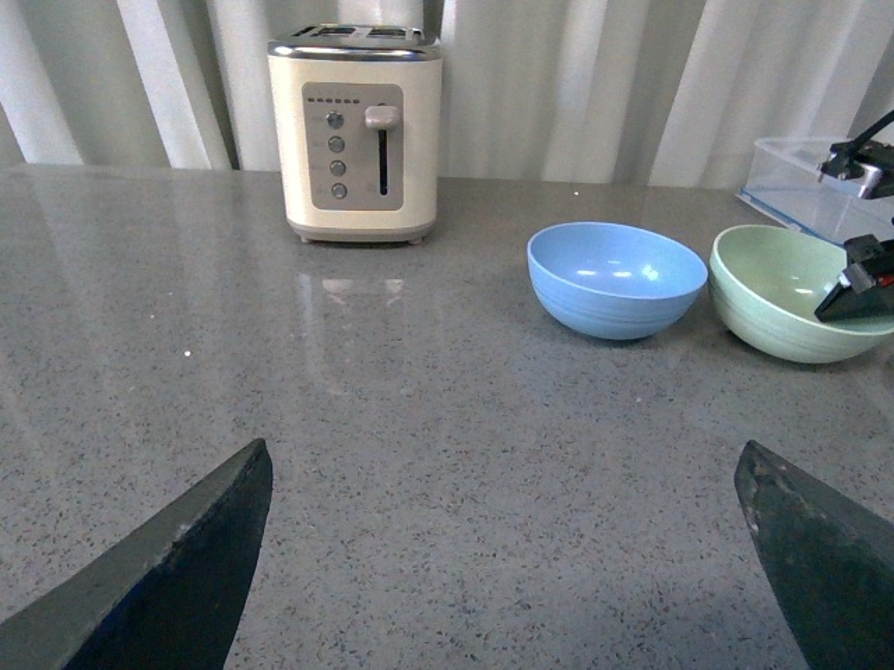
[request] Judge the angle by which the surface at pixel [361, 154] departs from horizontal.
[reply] 88°
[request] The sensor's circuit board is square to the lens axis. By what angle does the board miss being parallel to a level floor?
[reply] 58°
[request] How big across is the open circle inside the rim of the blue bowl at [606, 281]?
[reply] 13.1 cm
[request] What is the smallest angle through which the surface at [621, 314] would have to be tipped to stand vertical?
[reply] 14°
